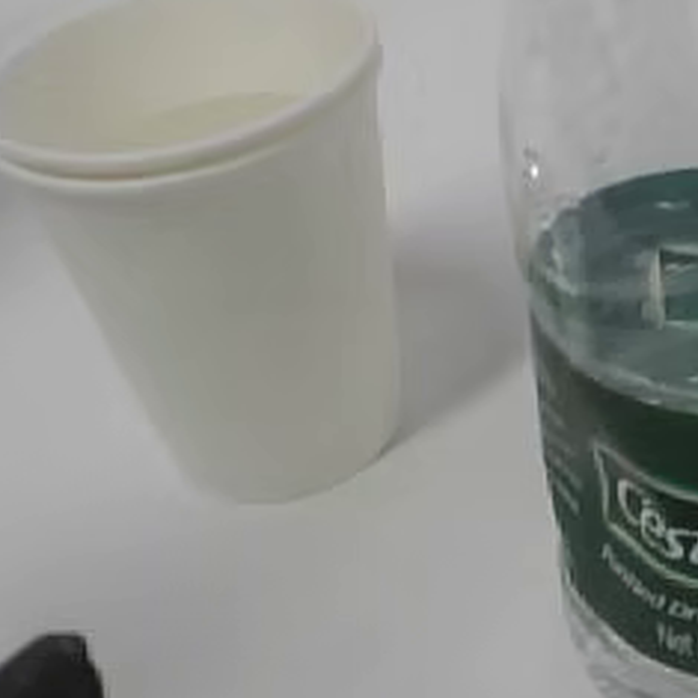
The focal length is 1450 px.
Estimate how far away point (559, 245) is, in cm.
19.3
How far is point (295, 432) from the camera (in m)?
0.30
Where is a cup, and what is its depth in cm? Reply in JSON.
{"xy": [256, 310], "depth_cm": 27.2}
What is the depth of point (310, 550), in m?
0.30
